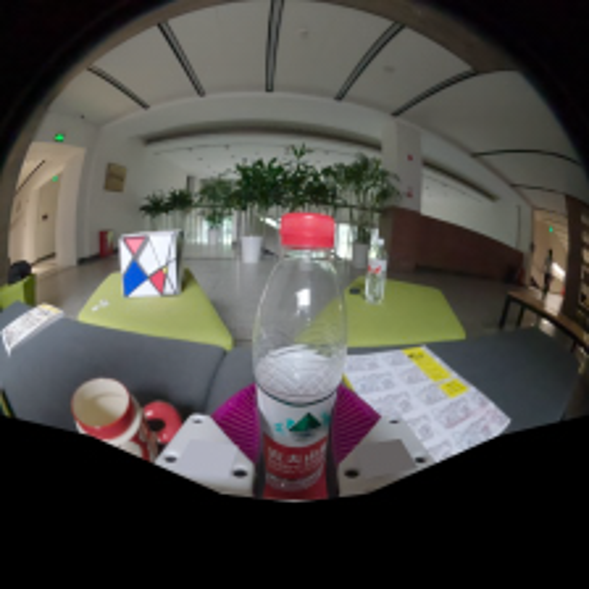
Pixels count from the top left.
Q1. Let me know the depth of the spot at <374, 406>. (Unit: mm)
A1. 299 millimetres

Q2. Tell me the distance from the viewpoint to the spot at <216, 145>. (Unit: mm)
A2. 5186 millimetres

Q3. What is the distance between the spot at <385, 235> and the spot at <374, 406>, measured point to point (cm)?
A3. 415 centimetres

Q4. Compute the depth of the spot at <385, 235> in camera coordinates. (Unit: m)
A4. 3.94 metres

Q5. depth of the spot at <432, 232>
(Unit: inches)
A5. 155 inches

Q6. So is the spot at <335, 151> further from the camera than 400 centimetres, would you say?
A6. Yes

